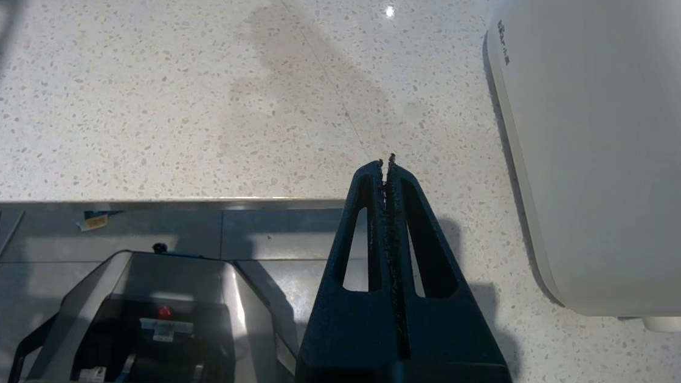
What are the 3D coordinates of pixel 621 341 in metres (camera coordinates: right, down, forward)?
(0.200, 0.107, 0.274)

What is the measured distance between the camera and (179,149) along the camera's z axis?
290mm

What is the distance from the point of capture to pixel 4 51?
0.30m

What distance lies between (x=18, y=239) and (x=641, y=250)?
1343mm

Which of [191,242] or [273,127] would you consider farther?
[191,242]

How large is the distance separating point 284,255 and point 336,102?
0.83 m

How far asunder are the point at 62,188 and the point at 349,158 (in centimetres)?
20.6

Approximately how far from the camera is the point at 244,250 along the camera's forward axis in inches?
42.38

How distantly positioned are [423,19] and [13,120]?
32.3 cm

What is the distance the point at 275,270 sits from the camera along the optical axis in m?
1.07

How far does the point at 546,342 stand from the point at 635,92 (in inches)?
6.96

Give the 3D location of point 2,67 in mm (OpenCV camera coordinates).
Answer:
(-258, -95, 302)

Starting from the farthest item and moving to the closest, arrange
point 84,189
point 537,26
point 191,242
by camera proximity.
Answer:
point 191,242, point 84,189, point 537,26

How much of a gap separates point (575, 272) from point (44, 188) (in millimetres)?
354

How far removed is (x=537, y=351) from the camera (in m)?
0.27

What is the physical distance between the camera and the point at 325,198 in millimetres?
286

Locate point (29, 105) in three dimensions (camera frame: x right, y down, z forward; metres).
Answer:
(-0.232, -0.064, 0.295)

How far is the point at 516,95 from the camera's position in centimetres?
26.8

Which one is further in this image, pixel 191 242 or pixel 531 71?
pixel 191 242

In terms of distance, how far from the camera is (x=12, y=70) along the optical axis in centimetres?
30.2

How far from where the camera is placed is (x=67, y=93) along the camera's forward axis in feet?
0.98

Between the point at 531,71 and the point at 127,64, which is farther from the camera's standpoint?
the point at 127,64

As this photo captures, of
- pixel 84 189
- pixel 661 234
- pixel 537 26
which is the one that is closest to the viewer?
pixel 661 234
